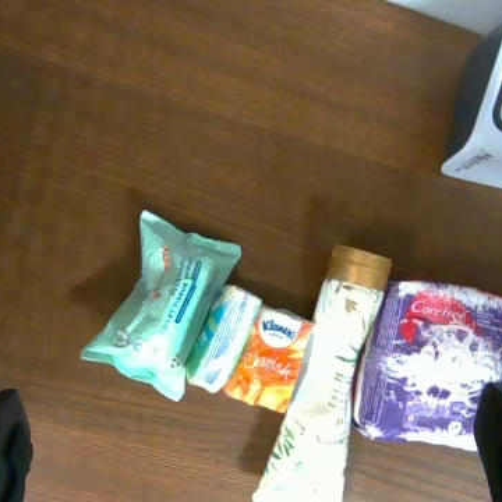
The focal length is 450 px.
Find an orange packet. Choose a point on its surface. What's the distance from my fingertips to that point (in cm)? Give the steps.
Where the fingertips would meet: at (251, 412), depth ≈ 9.5 cm
Orange packet: at (261, 382), depth ≈ 34.6 cm
Forward = object depth − fingertip depth = 34.6 − 9.5 = 25.1 cm
Right of the fingertips ≈ 0.5 cm
Down from the fingertips ≈ 6.6 cm
Distance = √(forward² + right² + down²) = √(25.1² + 0.5² + 6.6²) = 26.0 cm
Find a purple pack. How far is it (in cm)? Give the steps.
Position in the image: (456, 335)
Edge pixels: (435, 443), (460, 286)
Size in pixels = √((460 − 435)² + (443 − 286)²) = 159 px
True size ≈ 11.9 cm
Distance from the camera = focal length × true size / size in pixels = 450 × 11.9 / 159 = 33.7 cm
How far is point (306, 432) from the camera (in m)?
0.341
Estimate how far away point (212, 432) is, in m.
0.367
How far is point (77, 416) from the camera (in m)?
0.353
